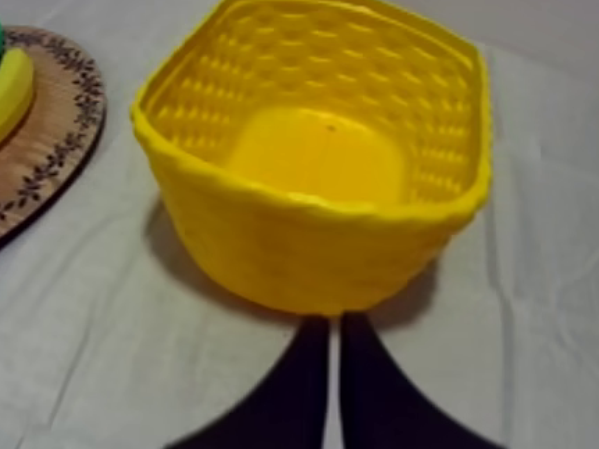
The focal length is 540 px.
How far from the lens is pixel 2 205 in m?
0.315

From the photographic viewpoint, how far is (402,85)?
0.397 m

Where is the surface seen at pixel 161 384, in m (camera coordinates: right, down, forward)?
(-0.073, 0.083, 0.268)

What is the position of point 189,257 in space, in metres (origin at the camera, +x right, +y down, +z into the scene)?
(-0.067, 0.020, 0.324)

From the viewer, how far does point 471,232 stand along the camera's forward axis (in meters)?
0.375

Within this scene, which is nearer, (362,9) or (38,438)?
(38,438)

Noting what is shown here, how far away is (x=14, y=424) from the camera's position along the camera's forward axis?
0.773 feet

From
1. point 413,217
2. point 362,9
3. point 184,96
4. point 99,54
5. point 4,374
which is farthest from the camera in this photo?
point 99,54

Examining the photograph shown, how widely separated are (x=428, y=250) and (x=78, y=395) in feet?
0.631

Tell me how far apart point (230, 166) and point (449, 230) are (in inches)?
7.41

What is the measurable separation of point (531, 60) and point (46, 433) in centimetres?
61.8

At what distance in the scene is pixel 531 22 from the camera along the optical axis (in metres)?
0.577

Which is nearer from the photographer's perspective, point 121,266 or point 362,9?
point 121,266

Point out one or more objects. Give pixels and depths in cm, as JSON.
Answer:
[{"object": "yellow basket", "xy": [291, 246], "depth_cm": 24.0}]

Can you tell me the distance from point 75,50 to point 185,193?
0.278 metres

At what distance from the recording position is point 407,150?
0.405 m

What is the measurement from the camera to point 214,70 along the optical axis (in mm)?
343

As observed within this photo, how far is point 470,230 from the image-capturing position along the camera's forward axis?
1.236 ft
